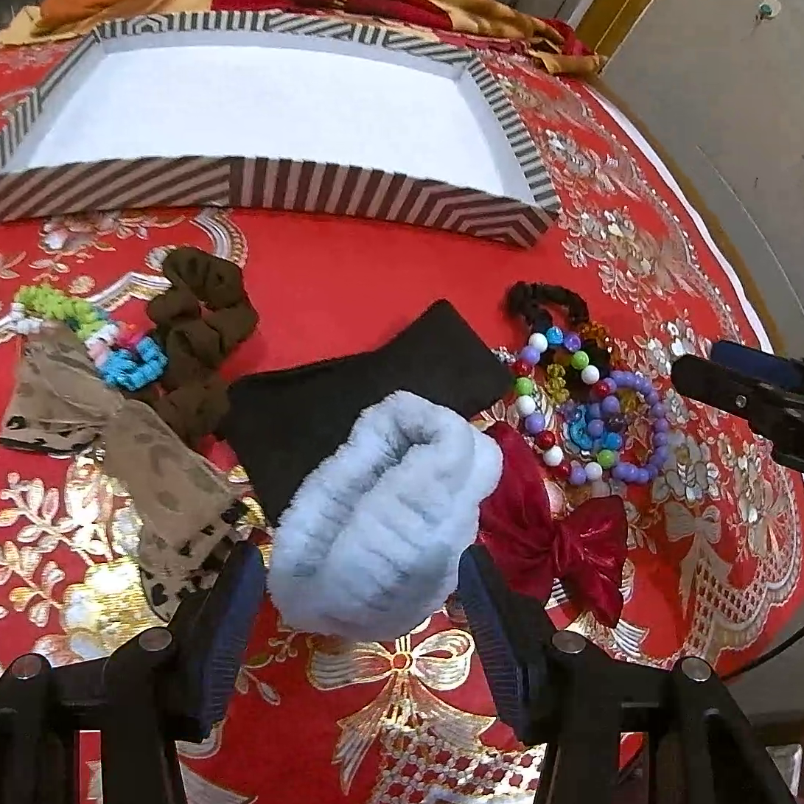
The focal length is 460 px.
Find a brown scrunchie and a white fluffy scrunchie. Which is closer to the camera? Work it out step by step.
Brown scrunchie: pixel (203, 316), depth ≈ 15.8 cm
White fluffy scrunchie: pixel (374, 532), depth ≈ 12.1 cm
Compare the depths: 12.1 < 15.8
Closer to the camera: white fluffy scrunchie
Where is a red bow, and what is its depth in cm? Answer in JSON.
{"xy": [579, 549], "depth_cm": 17.6}
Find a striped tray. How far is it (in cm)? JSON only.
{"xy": [178, 180], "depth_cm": 17.9}
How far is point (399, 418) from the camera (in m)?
0.129
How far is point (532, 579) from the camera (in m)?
0.165
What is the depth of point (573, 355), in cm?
20.5
